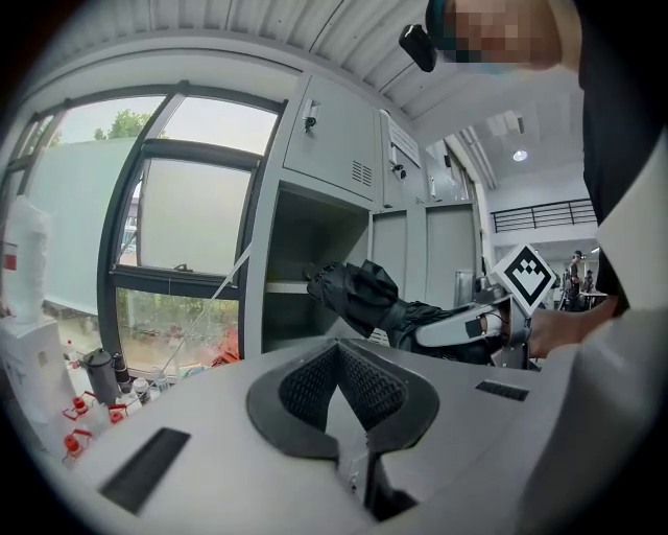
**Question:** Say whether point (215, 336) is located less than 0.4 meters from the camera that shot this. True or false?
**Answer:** false

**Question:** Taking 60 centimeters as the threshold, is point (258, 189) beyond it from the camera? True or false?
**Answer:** true

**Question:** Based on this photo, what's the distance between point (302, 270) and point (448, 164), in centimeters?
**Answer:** about 279.6 centimeters

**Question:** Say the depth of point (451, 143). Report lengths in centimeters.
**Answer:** about 295.9 centimeters

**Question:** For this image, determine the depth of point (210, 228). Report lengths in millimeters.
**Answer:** about 820 millimeters

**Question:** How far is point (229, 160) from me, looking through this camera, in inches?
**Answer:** about 32.2 inches

